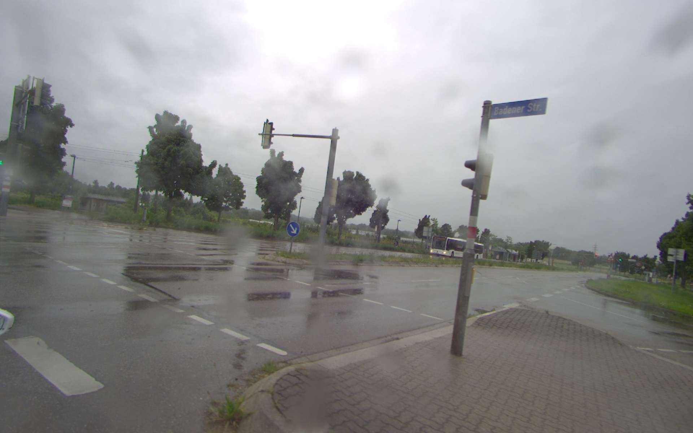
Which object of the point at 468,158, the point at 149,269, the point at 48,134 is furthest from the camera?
the point at 48,134

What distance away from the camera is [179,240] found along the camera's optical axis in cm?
1741

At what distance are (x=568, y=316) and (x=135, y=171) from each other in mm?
31760

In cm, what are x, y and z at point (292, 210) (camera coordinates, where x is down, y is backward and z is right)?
(-239, -5736, -900)

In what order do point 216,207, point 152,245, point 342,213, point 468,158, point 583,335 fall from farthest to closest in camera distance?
1. point 216,207
2. point 342,213
3. point 152,245
4. point 583,335
5. point 468,158

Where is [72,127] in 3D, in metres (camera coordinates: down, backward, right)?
(-7.88, -29.50, -22.88)

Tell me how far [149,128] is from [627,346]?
116ft

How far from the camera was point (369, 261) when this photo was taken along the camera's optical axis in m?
17.2

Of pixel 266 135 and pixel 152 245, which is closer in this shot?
pixel 152 245

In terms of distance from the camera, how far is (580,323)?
942cm

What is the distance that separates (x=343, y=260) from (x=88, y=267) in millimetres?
9714

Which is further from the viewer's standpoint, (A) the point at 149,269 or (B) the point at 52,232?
(B) the point at 52,232

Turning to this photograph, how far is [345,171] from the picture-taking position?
46.2m

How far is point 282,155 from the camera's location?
39.1 metres

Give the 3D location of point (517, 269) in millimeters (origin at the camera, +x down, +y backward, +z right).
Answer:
(4301, -37023, 17617)

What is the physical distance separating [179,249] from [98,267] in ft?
18.5

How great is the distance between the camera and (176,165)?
3003cm

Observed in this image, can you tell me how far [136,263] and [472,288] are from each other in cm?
801

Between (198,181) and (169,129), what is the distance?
5.50 meters

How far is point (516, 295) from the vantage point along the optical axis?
13.4m

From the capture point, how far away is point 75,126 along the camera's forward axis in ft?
97.6

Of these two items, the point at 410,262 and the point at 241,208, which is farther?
the point at 241,208

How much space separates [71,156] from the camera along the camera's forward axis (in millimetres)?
28753
